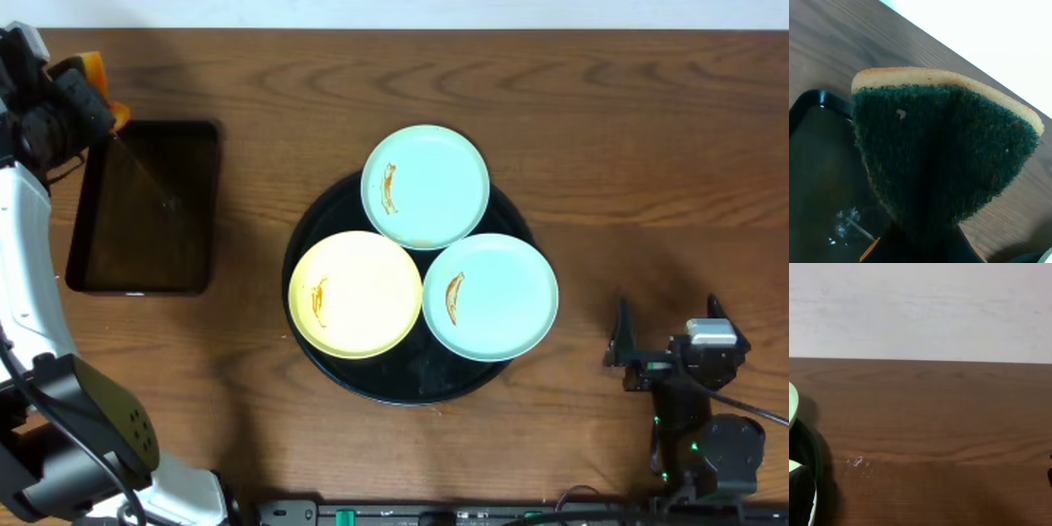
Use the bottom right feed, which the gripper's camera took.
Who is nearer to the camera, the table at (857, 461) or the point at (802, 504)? The point at (802, 504).
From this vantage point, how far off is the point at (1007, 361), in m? 0.63m.
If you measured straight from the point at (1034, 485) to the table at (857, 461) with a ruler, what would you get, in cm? 23cm.
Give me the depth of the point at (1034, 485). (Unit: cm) 30cm.
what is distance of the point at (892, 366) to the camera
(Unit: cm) 59cm.
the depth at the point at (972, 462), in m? 0.33m.
